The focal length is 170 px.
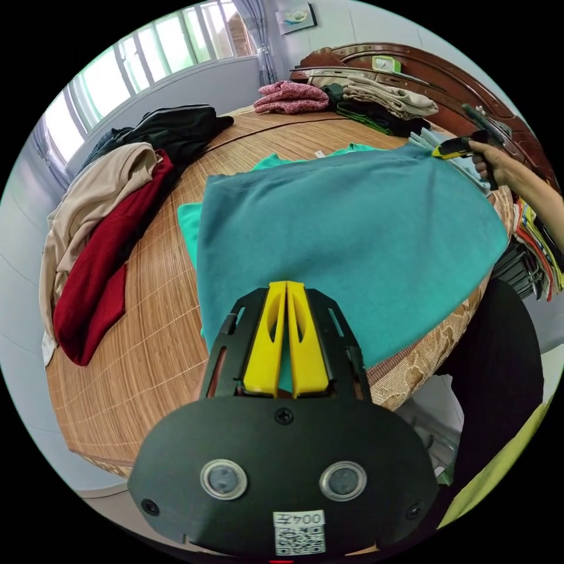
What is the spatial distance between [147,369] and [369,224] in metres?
0.351

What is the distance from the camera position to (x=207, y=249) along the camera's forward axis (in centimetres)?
18.4

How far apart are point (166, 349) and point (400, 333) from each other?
10.66 inches

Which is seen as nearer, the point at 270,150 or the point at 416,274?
the point at 416,274

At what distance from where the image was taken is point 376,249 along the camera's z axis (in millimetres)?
166

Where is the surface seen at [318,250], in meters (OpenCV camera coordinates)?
(0.037, -0.038, 0.169)

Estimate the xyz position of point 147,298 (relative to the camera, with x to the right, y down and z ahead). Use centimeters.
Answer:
(-22.2, 1.9, 21.5)

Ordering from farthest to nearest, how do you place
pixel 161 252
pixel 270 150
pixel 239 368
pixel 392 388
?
pixel 270 150, pixel 161 252, pixel 392 388, pixel 239 368

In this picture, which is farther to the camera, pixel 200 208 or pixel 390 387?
pixel 200 208

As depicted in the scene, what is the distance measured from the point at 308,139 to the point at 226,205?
0.383 m

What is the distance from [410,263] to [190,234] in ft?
0.965

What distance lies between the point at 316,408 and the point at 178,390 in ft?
0.637

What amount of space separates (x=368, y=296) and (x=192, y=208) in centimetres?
28.7

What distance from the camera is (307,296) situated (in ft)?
0.357

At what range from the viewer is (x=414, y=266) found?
0.501 feet

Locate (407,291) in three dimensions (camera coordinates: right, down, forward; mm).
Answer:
(129, 5, 144)

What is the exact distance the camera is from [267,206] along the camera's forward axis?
0.207 meters

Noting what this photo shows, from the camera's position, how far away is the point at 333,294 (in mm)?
152

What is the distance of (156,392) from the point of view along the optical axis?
0.153 metres

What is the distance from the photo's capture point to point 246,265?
17.4 centimetres

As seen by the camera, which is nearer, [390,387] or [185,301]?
[390,387]

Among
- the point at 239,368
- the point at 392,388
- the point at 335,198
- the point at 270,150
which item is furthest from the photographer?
the point at 270,150

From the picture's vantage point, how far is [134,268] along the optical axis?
0.250 meters
